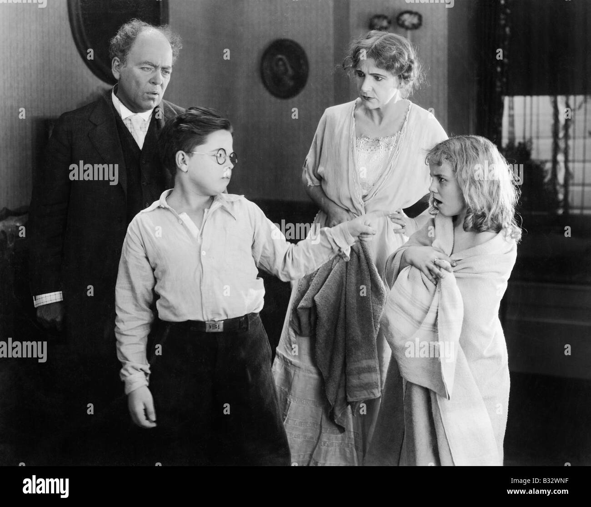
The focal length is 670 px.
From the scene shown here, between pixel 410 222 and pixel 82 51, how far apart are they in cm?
147

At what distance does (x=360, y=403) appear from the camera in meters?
2.70

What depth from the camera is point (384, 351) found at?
2.70m

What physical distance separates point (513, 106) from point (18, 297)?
2199 millimetres

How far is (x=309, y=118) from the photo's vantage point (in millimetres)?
2752

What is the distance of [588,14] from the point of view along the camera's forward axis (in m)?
2.81

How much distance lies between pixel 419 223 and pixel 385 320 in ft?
1.34

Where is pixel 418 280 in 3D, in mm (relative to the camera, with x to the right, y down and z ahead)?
(456, 101, 2492)

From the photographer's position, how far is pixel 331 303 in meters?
2.68

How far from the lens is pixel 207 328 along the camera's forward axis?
2.51 metres

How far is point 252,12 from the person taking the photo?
2.72 metres

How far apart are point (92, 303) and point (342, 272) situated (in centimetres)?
101

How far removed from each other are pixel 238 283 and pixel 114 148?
29.0 inches

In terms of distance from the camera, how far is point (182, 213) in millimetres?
2543

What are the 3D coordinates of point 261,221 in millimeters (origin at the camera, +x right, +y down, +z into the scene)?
(-134, -124, 2631)

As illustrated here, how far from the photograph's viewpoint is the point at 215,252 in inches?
100

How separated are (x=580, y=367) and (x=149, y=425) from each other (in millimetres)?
1812

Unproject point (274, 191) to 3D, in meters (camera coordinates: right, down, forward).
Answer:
(-0.09, -0.25, 2.75)
